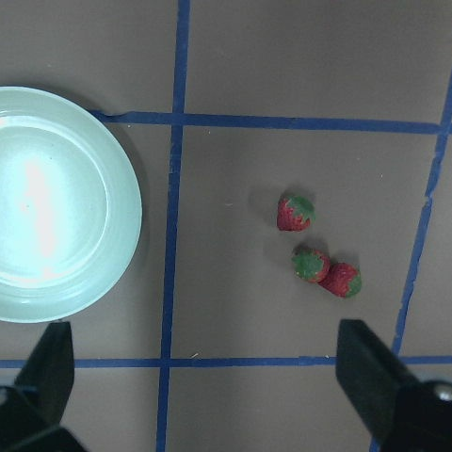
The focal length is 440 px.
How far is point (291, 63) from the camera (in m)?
0.363
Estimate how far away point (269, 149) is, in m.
0.382
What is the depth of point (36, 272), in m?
0.393
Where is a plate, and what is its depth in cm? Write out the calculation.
Position in the image: (19, 202)
Edges: (18, 87), (18, 321)
Apparent span = 321 - 87 = 234 px
True span ~ 19.6 cm
Distance from the camera = focal length * true span / apparent span = 440 * 19.6 / 234 = 36.9 cm
